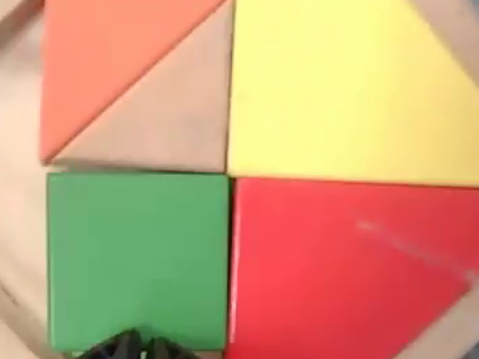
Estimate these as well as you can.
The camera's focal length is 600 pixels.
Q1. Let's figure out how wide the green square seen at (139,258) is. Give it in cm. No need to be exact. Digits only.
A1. 4

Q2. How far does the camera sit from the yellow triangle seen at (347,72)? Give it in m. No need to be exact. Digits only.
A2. 0.12

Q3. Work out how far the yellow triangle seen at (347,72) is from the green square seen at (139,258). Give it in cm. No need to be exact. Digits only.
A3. 6

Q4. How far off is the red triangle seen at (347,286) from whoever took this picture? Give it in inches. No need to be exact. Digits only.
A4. 5

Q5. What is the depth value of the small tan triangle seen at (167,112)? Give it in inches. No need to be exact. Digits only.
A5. 5

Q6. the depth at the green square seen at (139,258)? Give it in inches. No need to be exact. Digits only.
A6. 5

